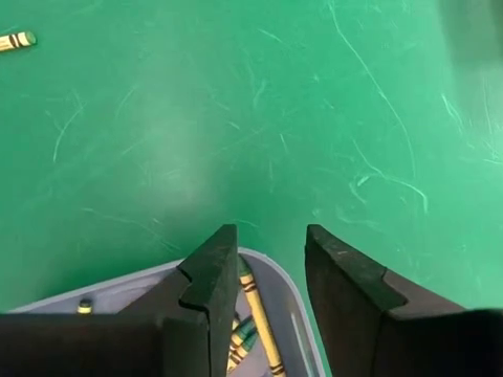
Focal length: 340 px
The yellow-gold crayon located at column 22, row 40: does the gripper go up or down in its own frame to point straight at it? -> up
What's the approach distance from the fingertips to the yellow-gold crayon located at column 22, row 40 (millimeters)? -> about 159 millimeters
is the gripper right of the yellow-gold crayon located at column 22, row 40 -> yes
